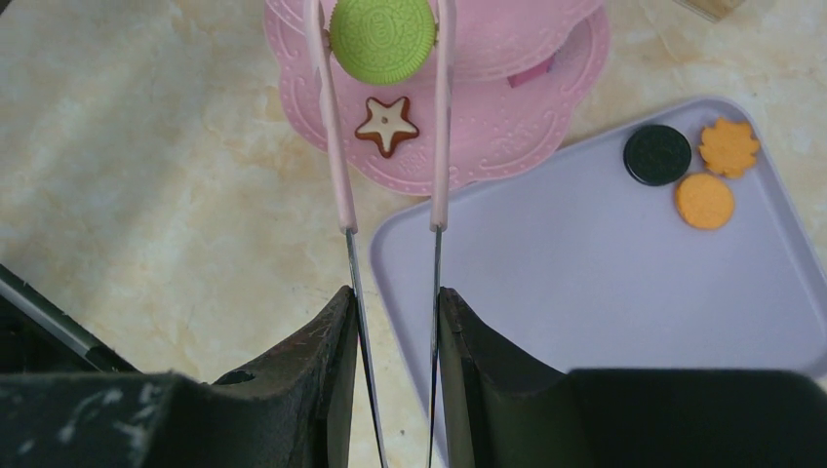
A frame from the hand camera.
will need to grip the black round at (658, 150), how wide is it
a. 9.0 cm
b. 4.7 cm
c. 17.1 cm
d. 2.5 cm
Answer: b
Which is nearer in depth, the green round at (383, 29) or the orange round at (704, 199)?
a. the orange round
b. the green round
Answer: b
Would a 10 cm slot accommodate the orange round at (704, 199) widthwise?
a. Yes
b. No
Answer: a
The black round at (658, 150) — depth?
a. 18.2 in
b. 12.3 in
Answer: b
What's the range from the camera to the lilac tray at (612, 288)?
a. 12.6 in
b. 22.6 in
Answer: a
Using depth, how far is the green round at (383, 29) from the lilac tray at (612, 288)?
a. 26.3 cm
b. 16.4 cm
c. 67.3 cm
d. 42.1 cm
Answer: a
